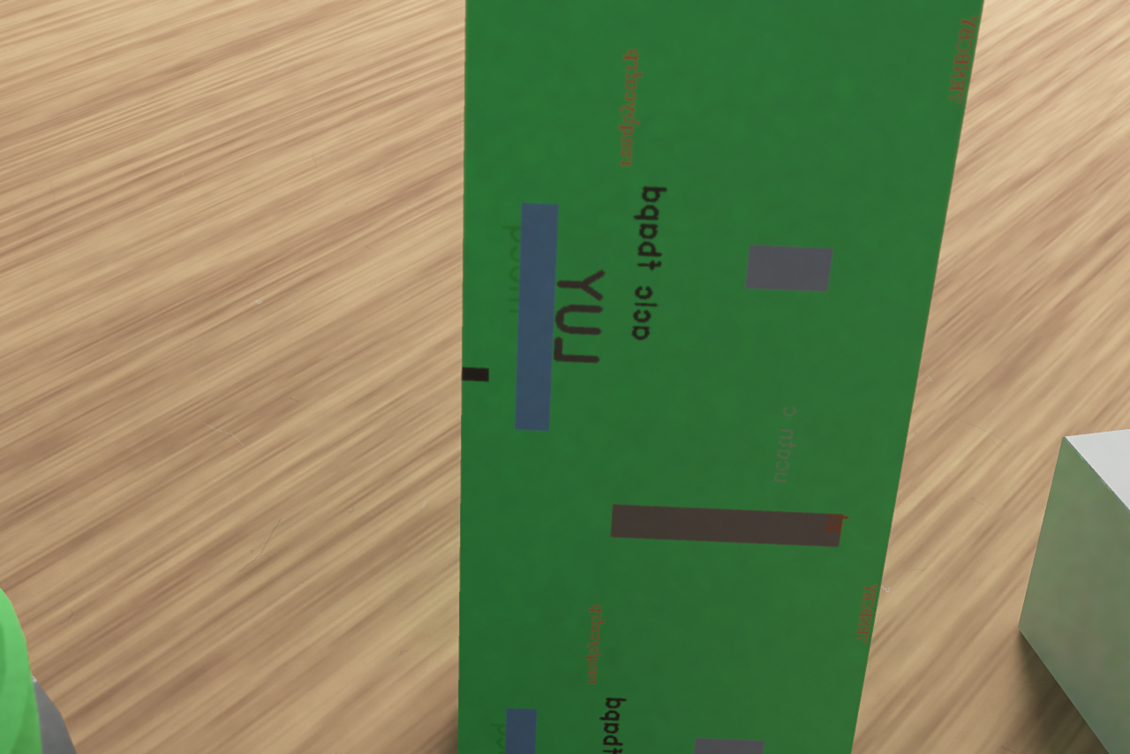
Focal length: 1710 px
**Question:** How far does the spot at pixel [679, 681] sit from the spot at pixel [916, 419]? (in cm)
**Answer:** Around 21.6 cm.

**Question:** how far away is the spot at pixel [1104, 505] from the spot at pixel [54, 147]
(in cm)
**Answer:** Around 40.4 cm.

**Question:** Okay, how far behind the spot at pixel [1104, 505] does the spot at pixel [916, 419] sit? (in cm)
**Answer:** Around 11.9 cm.

**Question:** If I'm looking through this camera, how far away is the spot at pixel [612, 665]? (in cm)
**Answer:** Around 28.4 cm.

**Question:** The spot at pixel [679, 681] or the spot at pixel [956, 601], which one's closer?
**Answer:** The spot at pixel [679, 681].

**Question:** The spot at pixel [54, 147] is how far from the camera? (in cm)
**Answer:** Around 61.2 cm.

